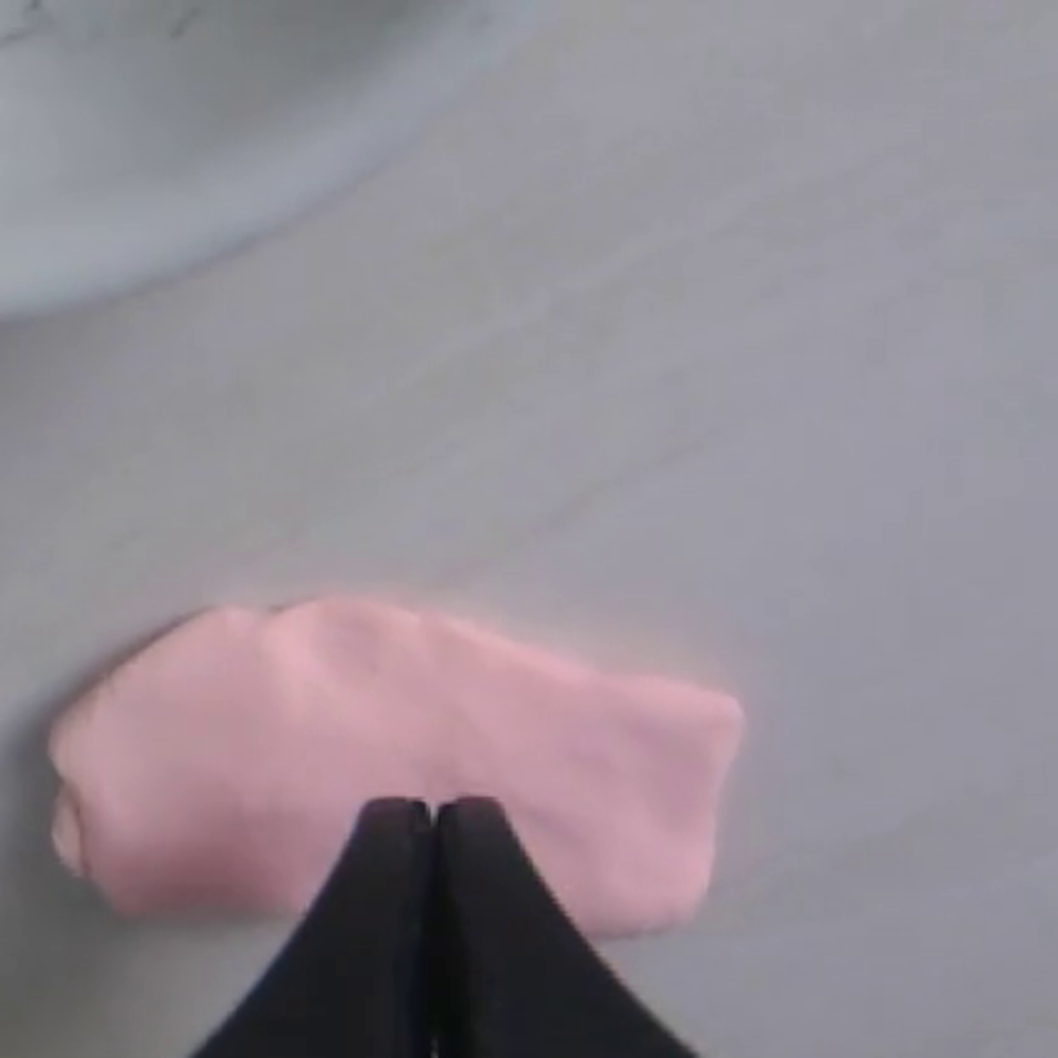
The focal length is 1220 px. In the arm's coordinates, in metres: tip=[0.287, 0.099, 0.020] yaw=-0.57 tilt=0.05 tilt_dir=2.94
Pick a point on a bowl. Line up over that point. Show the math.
Bowl: pixel (1, 150)
Where the gripper would land: (443, 749)
Offset right in the picture ≈ -0.040 m
Offset up in the picture ≈ 0.067 m
Picture right, in the arm's axes = (cos(yaw), sin(yaw)) = (cos(-0.57), sin(-0.57)) = (0.842, -0.540)
Picture up, in the arm's axes = (-sin(yaw), cos(yaw)) = (0.540, 0.842)
Move = offset right × picture right + offset up × picture up = -0.040 × (0.842, -0.540) + 0.067 × (0.540, 0.842) = (0.003, 0.078) m
Target = tip + move = (0.287, 0.099) + (0.003, 0.078) = (0.290, 0.177) m
Distance to move = √(0.003² + 0.078²) = 0.078 m
Lined up before the move (within 0.02 m)? 0.078 ≥ 0.02, so no
